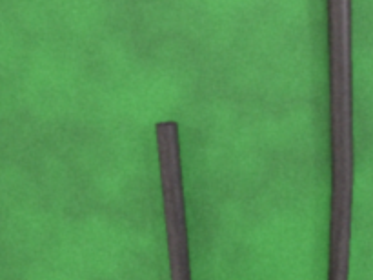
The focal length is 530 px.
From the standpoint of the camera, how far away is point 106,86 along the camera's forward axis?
0.115 meters

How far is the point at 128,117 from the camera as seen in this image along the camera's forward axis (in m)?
0.116

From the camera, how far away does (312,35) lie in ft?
0.350

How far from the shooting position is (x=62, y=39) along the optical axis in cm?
11.3

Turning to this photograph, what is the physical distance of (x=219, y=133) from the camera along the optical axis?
0.374ft

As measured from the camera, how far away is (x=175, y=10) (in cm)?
10.9
